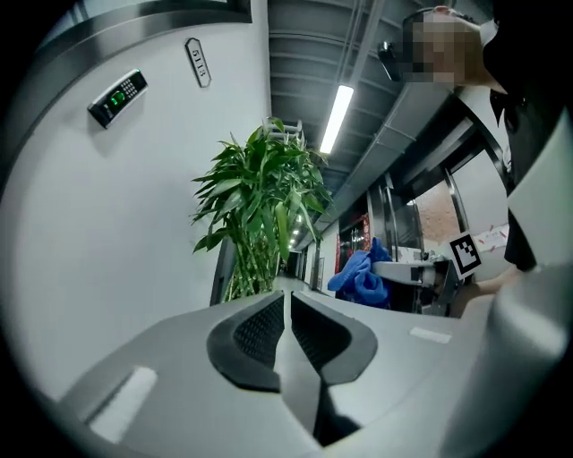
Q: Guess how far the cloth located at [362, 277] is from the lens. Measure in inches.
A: 7.1 in.
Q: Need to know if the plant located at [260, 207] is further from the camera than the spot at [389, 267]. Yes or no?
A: Yes.
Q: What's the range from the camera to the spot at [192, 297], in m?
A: 0.639 m.
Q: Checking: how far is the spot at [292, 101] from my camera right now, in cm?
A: 163.9 cm.
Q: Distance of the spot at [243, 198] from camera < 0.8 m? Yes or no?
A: Yes.
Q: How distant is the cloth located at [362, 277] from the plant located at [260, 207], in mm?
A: 364 mm.
